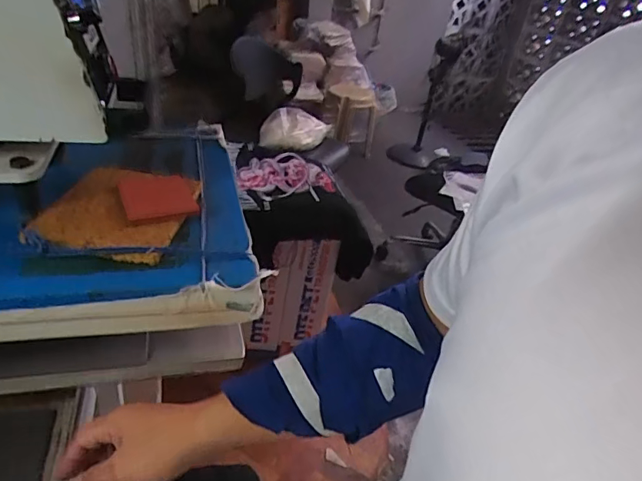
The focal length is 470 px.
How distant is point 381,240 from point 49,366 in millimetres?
2296

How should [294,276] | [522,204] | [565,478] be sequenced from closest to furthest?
[565,478] → [522,204] → [294,276]

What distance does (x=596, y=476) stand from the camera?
5.91 inches

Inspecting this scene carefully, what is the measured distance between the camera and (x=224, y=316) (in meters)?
0.47

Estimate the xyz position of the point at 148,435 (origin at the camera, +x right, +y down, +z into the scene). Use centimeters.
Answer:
(-13.9, 15.7, 37.5)

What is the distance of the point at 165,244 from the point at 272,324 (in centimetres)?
121.3

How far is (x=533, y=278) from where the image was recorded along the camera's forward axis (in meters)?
0.19

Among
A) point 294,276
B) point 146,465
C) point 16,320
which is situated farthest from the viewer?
point 294,276

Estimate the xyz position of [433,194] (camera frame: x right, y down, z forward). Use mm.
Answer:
(484, -201, 2063)

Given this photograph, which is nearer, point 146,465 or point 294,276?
point 146,465

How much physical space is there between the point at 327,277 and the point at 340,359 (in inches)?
51.33

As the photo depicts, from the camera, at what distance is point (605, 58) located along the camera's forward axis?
21.8 centimetres

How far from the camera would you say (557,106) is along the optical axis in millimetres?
225

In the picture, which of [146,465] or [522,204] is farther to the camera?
[146,465]

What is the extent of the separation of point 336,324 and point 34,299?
0.871ft

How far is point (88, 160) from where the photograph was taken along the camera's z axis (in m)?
0.61

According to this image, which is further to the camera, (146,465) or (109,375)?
(109,375)

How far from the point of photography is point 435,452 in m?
0.22

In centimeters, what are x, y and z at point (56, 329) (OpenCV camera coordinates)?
(-24.6, 8.2, 42.9)

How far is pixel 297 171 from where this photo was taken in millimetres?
1545

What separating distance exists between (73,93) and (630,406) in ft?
1.52

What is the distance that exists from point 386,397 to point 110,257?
0.29 metres

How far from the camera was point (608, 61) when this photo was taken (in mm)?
216
